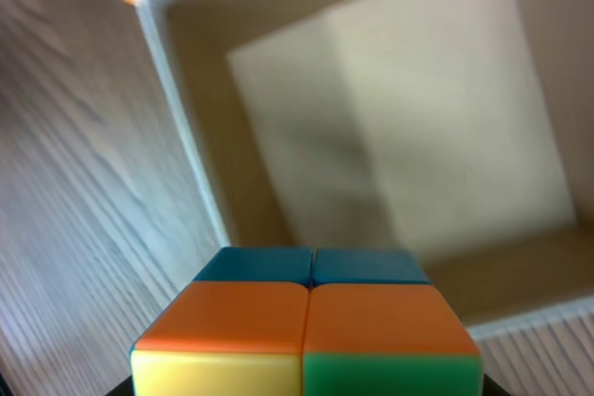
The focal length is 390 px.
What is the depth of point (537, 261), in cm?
22.4
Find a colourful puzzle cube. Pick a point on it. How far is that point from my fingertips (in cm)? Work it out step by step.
Where the fingertips would meet: pixel (305, 354), depth ≈ 9.5 cm
Colourful puzzle cube: pixel (393, 362), depth ≈ 5.5 cm
Ahead = object depth - fingertip depth = 5.5 - 9.5 = -4.0 cm
Right of the fingertips ≈ 1.3 cm
Down from the fingertips ≈ -1.4 cm
Total distance = √(ahead² + right² + down²) = √((-4.0)² + 1.3² + (-1.4)²) = 4.4 cm
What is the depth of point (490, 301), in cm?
19.2
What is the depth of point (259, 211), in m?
0.232
